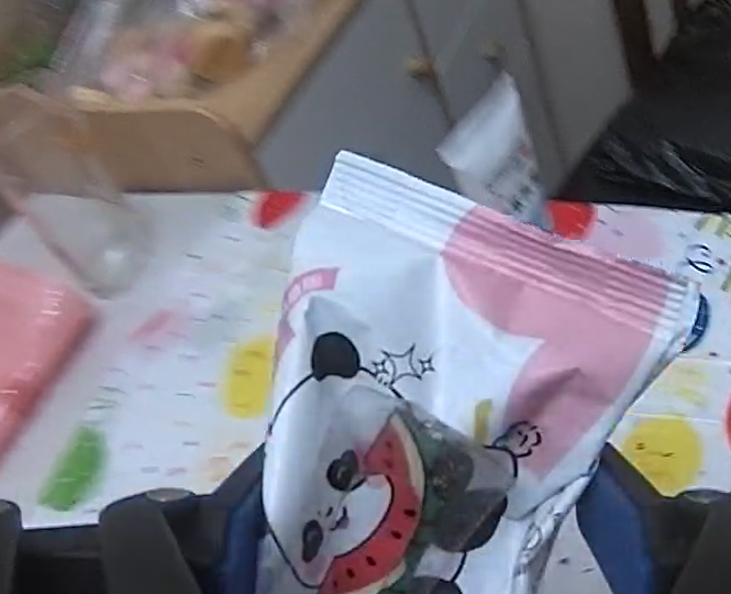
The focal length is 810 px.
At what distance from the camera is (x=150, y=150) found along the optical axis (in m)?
0.582

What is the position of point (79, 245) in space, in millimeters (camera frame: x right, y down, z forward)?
(-191, -33, 523)

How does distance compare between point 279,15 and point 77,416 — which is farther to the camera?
point 279,15

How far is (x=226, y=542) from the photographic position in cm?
10.3

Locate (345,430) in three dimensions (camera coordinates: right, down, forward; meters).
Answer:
(-0.003, 0.020, 0.122)

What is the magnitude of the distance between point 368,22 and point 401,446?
2.077ft

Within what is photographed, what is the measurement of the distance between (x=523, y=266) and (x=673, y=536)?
0.053m

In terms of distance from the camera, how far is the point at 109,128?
576 mm

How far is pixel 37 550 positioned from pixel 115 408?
39.0cm

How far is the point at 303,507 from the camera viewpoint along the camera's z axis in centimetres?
11.6

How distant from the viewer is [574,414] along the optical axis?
0.124m

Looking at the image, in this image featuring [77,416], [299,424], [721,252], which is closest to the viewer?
[299,424]

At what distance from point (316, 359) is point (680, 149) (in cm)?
77.8

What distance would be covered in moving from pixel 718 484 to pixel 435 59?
61.1 centimetres

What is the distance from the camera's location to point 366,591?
0.116 meters

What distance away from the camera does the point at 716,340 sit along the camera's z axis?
0.354m

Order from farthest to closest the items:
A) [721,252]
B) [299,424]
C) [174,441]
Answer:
1. [174,441]
2. [721,252]
3. [299,424]

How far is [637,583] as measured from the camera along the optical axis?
0.098 meters

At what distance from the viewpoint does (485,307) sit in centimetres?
13.1

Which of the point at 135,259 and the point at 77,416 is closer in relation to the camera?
the point at 77,416

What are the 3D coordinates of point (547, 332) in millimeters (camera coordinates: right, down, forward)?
(29, 6, 128)

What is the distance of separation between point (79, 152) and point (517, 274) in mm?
439

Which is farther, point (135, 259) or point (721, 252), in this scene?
point (135, 259)
